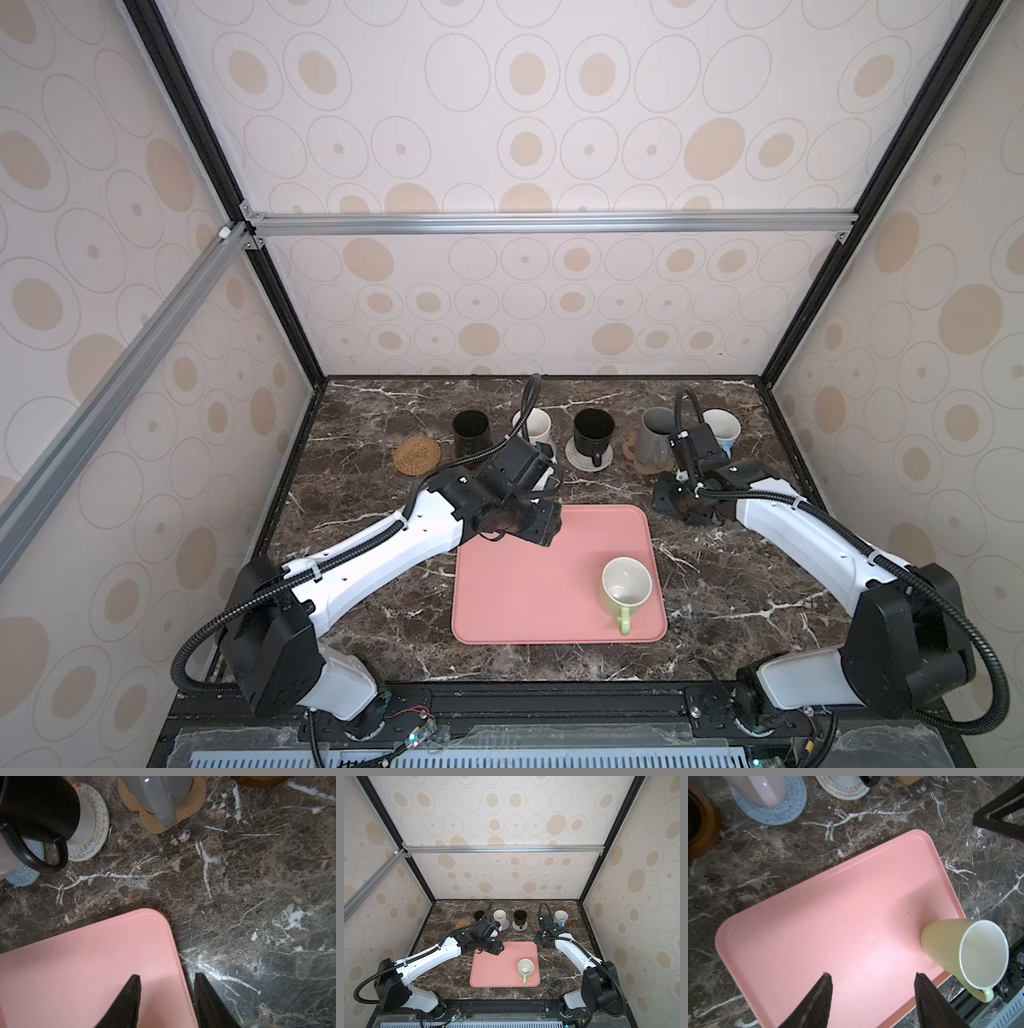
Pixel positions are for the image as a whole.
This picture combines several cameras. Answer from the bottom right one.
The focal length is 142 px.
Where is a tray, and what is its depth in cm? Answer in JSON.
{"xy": [848, 907], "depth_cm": 24.4}
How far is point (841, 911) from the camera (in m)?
0.241
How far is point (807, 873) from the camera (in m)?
0.234
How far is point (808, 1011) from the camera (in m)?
0.063
